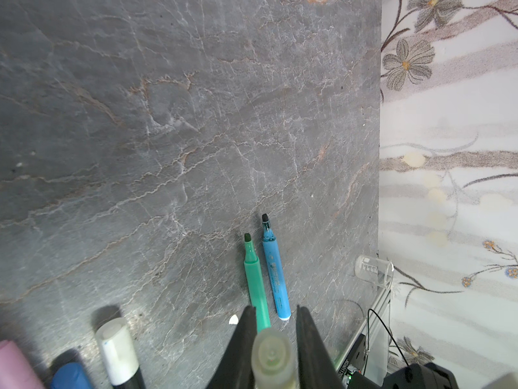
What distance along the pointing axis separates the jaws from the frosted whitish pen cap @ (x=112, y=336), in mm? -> 15 millimeters
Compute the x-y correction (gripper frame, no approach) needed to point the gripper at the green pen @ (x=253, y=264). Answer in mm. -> left by 21 millimeters, then down by 57 millimeters
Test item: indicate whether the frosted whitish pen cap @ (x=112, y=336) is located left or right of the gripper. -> left
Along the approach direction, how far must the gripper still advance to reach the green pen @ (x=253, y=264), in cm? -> 9.0 centimeters
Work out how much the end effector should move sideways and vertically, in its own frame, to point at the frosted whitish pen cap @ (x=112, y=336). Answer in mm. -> left by 93 millimeters, then down by 36 millimeters
